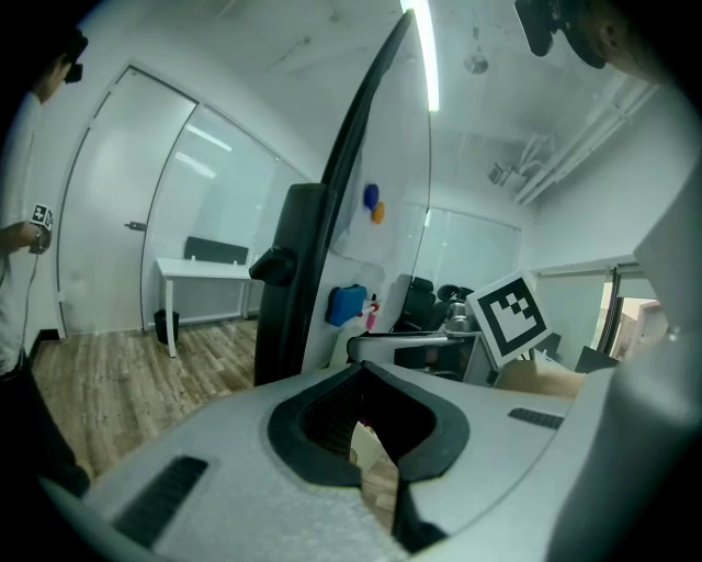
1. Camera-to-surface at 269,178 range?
1.94 m.
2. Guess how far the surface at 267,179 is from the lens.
1.92 m.
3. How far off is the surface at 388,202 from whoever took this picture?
0.24 m.
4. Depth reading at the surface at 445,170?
2.29 m.
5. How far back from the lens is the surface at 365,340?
0.17 m.
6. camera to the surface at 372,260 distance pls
0.24 m.
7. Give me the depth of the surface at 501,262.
2.01 m.
